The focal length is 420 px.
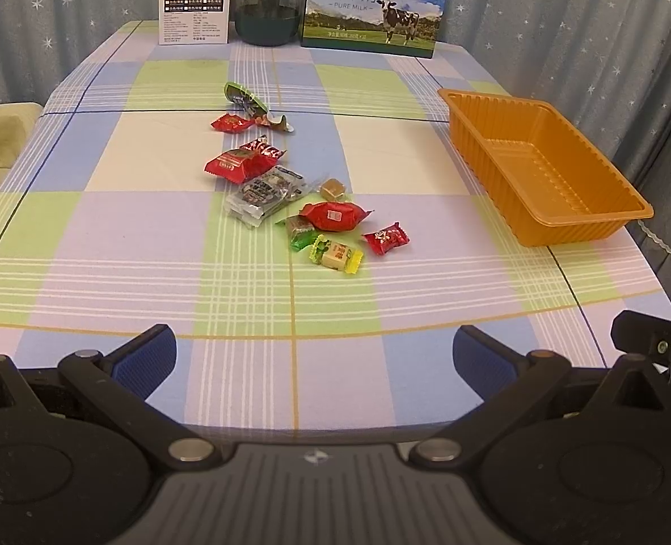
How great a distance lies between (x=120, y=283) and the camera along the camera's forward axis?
13.01 inches

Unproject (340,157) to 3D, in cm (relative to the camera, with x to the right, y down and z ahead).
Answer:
(0.7, -13.8, 49.7)

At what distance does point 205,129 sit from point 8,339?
34.8 cm

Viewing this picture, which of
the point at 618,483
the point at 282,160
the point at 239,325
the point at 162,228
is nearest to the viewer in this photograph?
the point at 618,483

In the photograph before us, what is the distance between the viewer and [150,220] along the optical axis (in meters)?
0.385

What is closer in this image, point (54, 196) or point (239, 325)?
point (239, 325)

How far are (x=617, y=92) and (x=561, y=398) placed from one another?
1416mm

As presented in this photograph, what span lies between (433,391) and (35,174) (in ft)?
1.567

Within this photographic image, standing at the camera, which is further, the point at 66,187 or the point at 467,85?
the point at 467,85

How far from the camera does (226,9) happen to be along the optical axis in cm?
64.4

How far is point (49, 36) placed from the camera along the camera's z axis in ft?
2.492

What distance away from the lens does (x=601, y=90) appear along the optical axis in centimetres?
107.0

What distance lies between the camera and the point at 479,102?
0.547m

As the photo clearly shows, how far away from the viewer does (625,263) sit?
0.447 m

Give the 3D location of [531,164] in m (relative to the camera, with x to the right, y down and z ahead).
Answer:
(0.292, -0.153, 0.564)

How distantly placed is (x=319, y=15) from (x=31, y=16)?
0.742m

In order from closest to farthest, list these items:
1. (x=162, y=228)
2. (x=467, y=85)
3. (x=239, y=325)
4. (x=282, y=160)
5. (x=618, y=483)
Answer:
(x=618, y=483), (x=239, y=325), (x=162, y=228), (x=282, y=160), (x=467, y=85)

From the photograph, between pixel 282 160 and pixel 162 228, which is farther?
pixel 282 160

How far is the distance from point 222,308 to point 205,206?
128 millimetres

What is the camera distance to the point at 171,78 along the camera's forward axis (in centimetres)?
57.5

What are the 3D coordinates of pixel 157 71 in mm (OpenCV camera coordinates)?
(-290, -322, 588)

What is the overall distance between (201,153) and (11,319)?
28.6 centimetres

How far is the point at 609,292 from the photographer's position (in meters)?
0.411
